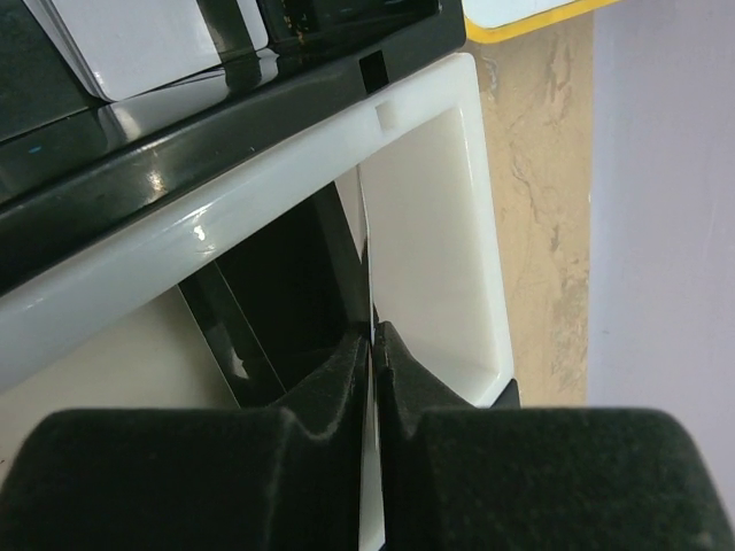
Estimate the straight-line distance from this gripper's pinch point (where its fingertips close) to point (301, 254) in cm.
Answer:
3.6

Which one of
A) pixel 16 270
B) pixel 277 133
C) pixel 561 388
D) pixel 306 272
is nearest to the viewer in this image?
pixel 16 270

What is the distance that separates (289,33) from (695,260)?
40.3 cm

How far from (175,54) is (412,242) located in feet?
0.29

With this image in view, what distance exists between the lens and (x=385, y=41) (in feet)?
0.31

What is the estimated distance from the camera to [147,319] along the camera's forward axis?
0.476 feet

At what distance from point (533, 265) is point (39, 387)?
313 mm

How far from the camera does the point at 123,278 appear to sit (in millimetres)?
67

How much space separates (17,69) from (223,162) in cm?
7.8

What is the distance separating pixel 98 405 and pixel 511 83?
0.871ft

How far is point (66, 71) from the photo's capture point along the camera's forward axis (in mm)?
116

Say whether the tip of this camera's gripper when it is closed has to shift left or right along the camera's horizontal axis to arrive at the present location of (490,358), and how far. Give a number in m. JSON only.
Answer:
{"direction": "right", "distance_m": 0.043}

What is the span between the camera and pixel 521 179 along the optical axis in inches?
11.99

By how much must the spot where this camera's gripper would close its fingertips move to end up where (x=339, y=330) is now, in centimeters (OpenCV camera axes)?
(-1.3, 0.3, 2.5)

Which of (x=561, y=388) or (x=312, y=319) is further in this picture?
(x=561, y=388)

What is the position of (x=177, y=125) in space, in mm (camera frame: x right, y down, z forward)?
(-31, -24, 69)

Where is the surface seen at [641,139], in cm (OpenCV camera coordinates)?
(22.2, -11.9, 37.2)

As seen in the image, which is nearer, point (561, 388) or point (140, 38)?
point (140, 38)

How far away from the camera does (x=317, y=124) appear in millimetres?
87

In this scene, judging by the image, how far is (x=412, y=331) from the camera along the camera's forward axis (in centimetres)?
18.4

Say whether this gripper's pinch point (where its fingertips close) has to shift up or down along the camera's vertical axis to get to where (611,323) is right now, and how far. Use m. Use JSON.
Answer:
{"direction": "down", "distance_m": 0.029}

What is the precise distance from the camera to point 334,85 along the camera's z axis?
0.09m

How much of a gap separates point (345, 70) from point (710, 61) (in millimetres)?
354

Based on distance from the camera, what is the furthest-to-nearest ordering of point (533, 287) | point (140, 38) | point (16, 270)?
point (533, 287) → point (140, 38) → point (16, 270)

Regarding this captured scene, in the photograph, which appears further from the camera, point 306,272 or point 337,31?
point 306,272

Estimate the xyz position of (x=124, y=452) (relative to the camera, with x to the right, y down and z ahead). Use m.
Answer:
(-0.018, 0.012, 0.032)

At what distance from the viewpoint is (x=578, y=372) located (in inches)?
19.30
